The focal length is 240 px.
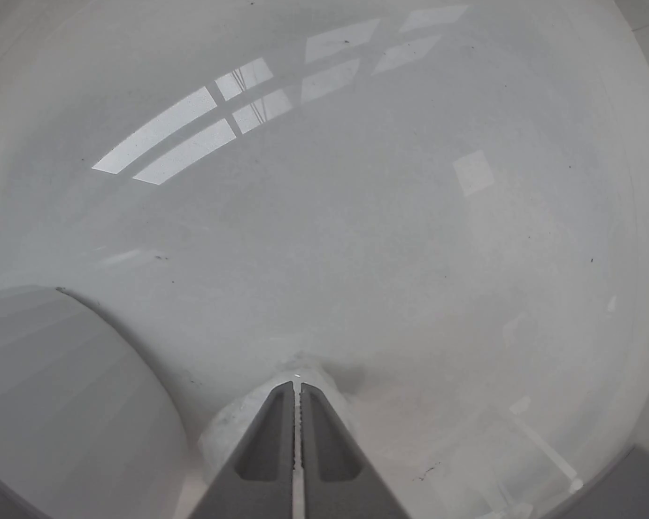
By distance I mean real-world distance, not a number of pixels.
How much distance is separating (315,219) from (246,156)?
4.5 cm

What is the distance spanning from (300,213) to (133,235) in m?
0.088

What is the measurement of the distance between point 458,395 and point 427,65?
0.206 m

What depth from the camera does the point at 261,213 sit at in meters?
0.111

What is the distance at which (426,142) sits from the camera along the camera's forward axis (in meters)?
0.116

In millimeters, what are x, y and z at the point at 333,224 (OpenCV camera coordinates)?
(5, -17, 117)

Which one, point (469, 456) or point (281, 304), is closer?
point (281, 304)

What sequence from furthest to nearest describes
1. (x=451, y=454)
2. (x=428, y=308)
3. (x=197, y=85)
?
(x=451, y=454), (x=428, y=308), (x=197, y=85)

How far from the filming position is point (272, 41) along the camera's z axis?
0.313 feet

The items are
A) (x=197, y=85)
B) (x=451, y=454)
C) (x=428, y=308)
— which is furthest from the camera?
(x=451, y=454)

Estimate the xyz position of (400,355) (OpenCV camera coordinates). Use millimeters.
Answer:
(45, 55, 134)

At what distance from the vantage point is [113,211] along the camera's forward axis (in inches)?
3.83

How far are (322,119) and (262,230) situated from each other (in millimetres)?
61

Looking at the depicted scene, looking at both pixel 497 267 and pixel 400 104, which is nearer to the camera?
pixel 400 104

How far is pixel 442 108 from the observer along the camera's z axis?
0.114m

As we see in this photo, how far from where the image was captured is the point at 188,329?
11.4cm

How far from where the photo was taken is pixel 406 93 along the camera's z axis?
11.0 cm

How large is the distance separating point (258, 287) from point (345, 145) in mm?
81

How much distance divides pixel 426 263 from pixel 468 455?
19.0 cm

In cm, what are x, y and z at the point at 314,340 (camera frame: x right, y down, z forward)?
(-0.5, 4.3, 12.5)

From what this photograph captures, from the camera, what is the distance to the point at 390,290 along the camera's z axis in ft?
0.414

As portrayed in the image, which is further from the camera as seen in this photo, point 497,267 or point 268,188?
point 497,267

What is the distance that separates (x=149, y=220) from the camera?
0.334 feet
